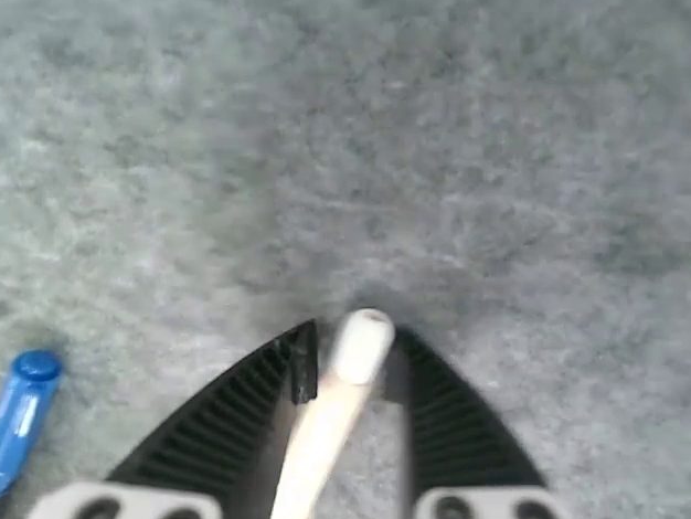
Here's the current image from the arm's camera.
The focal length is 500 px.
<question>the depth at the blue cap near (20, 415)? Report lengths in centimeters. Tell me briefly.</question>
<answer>Roughly 13.0 centimeters from the viewpoint.</answer>
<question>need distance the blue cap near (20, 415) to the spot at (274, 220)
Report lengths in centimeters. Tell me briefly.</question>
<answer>It comes to 8.5 centimeters.</answer>
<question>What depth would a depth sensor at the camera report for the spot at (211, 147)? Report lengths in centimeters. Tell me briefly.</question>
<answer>Maybe 11.1 centimeters.</answer>
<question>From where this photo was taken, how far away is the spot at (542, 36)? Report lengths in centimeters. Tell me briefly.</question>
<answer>9.7 centimeters from the camera.</answer>
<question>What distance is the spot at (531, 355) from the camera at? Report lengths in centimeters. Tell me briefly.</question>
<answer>Looks like 11.9 centimeters.</answer>
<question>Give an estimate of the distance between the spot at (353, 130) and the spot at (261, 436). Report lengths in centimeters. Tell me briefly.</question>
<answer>6.5 centimeters</answer>
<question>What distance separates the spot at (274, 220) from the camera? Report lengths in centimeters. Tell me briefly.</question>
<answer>It's about 11.5 centimeters away.</answer>
